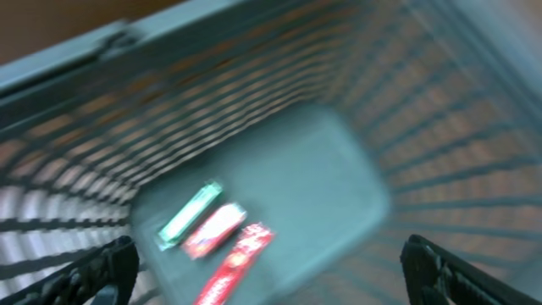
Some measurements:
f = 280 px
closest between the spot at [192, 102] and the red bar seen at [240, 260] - The spot at [192, 102]
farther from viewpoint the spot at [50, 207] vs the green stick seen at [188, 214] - The green stick seen at [188, 214]
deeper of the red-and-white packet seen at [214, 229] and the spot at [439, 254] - The red-and-white packet seen at [214, 229]
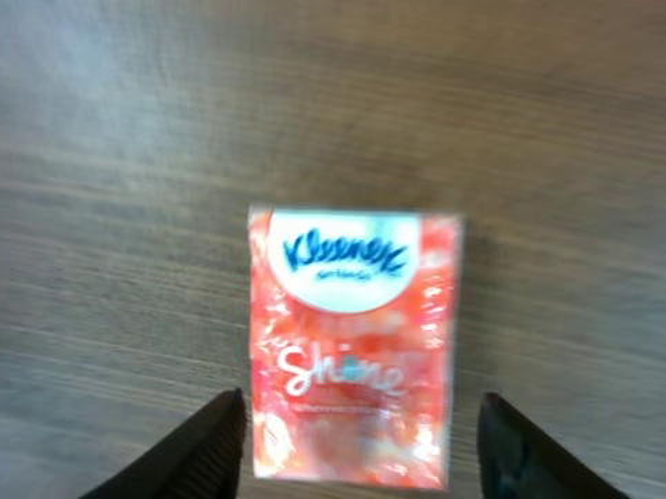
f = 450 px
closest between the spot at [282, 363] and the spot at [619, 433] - The spot at [282, 363]
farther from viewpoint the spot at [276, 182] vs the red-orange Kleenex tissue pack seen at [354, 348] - The spot at [276, 182]
